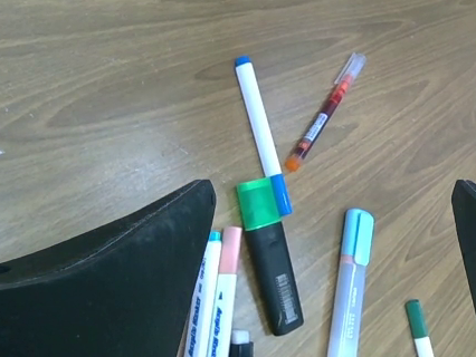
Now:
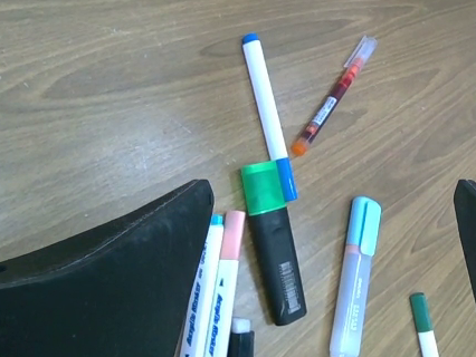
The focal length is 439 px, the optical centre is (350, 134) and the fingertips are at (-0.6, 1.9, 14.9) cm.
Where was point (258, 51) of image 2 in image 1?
[250, 73]
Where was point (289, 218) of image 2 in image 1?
[285, 231]
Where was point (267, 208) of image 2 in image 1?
[263, 223]
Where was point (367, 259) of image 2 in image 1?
[361, 269]
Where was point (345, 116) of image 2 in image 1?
[337, 131]
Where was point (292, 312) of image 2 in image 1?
[289, 323]
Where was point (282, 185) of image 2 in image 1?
[276, 201]
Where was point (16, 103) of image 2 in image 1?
[22, 133]
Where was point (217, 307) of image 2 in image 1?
[217, 320]
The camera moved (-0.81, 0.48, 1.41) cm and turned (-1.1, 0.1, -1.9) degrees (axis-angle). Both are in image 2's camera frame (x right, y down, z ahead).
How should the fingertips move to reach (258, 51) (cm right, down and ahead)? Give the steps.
Same point in image 1: (250, 73)
Lens distortion: small
Corrected for the turn = (250, 73) rotated by (1.1, -0.1, 1.9) degrees = (251, 61)
Parallax in y = 61 - 51 = 10 px
Pixels from centre = 61 - 134 = -73 px
Depth = (focal length * move down - pixels from centre * move ahead) / parallax = (439 * 0.48 - (-73) * 1.41) / 10 = (210.72 - (-102.93)) / 10 = 313.65 / 10 = 31.4 cm
Right of the camera = (x - centre x) * depth / focal length = (258 - 350) * 31.4 / 439 = -6.6 cm
Down from the camera = (y - centre y) * depth / focal length = (51 - 134) * 31.4 / 439 = -5.9 cm
From the fingertips = (right, down, depth) - fingertips = (-6.6, -5.9, 31.4) - (-0.6, 1.9, 14.9) = (-6.0, -7.8, 16.5) cm
Between the fingers? no
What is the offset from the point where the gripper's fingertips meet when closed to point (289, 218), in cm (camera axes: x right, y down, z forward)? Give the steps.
Same point in image 1: (285, 231)
Lens distortion: small
Corrected for the turn = (285, 231) rotated by (1.1, -0.1, 1.9) degrees = (281, 220)
Parallax in x = 281 - 289 = -8 px, too small to triangulate
Depth ≈ 31.2 cm
Right of the camera = (x - centre x) * depth / focal length = (289 - 350) * 31.2 / 439 = -4.3 cm
Down from the camera = (y - centre y) * depth / focal length = (218 - 134) * 31.2 / 439 = 6.0 cm
From the fingertips = (right, down, depth) - fingertips = (-4.3, 6.0, 31.2) - (-0.6, 1.9, 14.9) = (-3.7, 4.1, 16.3) cm
Between the fingers? no
